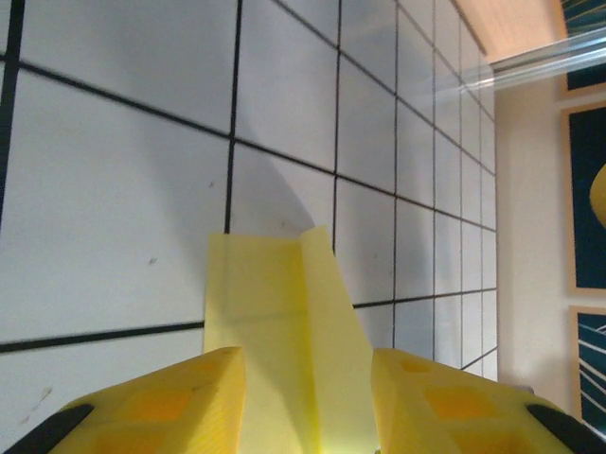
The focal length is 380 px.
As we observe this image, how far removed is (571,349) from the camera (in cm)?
62.8

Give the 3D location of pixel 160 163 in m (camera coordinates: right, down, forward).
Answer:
(-0.066, -0.031, 0.174)

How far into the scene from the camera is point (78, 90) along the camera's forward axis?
14.8cm

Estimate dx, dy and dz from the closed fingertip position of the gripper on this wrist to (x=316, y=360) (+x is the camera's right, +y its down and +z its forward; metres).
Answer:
(0.009, 0.055, 0.160)

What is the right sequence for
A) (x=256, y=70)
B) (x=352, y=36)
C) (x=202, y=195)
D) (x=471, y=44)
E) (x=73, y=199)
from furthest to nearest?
(x=471, y=44) → (x=352, y=36) → (x=256, y=70) → (x=202, y=195) → (x=73, y=199)

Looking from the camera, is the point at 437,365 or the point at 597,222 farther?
the point at 597,222

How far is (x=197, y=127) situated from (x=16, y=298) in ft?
0.35

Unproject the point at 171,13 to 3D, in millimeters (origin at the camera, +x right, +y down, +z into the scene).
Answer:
(-63, -105, 180)

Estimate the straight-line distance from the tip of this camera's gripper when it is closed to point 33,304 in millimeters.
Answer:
106

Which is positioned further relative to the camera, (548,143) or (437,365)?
(548,143)

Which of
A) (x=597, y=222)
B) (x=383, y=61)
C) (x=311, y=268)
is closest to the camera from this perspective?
(x=311, y=268)

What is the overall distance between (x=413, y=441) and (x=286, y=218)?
0.18 meters

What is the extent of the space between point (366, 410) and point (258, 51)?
24.7 centimetres

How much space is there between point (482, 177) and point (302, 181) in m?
0.46

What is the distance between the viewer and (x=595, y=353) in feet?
2.00

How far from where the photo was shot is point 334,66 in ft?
0.94

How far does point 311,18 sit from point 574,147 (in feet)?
2.02

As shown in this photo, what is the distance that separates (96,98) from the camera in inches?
6.01

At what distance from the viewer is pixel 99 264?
152 mm

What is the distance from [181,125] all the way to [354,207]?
0.525 feet

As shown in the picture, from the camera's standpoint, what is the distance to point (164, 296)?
0.17 metres

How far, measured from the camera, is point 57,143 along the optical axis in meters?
0.14

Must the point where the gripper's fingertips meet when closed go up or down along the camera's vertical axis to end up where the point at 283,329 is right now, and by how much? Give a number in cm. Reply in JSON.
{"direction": "down", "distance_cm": 2.8}

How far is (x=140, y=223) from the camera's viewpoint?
166mm

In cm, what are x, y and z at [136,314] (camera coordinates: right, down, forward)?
(-7.2, 3.7, 16.3)

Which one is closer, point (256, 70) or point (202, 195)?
point (202, 195)

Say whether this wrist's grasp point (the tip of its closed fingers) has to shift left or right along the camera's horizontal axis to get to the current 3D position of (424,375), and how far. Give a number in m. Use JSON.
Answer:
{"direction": "right", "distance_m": 0.023}
